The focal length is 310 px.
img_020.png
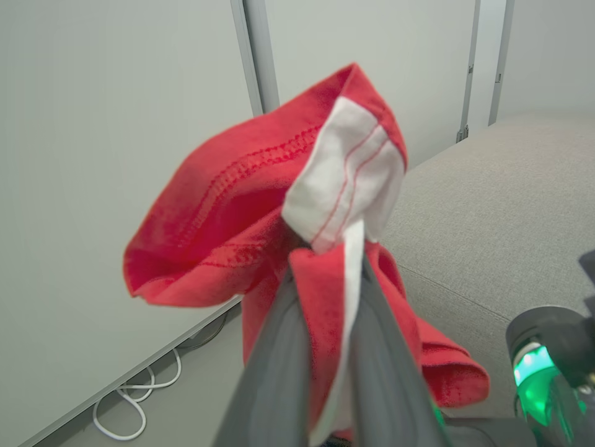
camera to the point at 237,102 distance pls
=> Around 646 mm.
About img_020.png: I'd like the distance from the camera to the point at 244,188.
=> Around 83 mm.
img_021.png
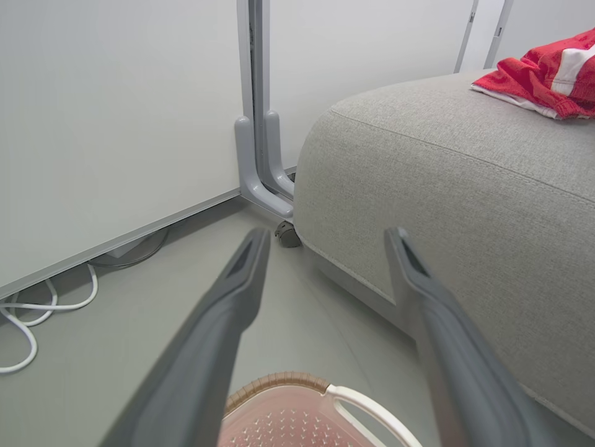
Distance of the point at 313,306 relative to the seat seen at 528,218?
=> Around 382 mm.
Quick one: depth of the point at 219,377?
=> Around 68 mm.
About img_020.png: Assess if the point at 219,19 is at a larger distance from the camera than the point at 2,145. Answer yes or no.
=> Yes.
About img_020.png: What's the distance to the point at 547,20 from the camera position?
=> Around 895 mm.
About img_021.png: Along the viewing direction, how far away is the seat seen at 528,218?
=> Around 245 mm.
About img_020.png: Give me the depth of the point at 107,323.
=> Around 623 mm.
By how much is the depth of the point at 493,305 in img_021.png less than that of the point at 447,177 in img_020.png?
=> 304 mm.
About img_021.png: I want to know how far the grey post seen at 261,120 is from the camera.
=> Around 682 mm.
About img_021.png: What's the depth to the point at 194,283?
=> Around 594 mm.
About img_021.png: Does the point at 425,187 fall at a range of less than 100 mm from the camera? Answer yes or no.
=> No.
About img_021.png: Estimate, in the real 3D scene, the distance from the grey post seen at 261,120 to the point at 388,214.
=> Around 440 mm.
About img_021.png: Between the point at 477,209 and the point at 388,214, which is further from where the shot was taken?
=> The point at 388,214.
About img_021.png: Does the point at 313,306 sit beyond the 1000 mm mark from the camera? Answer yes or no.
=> No.
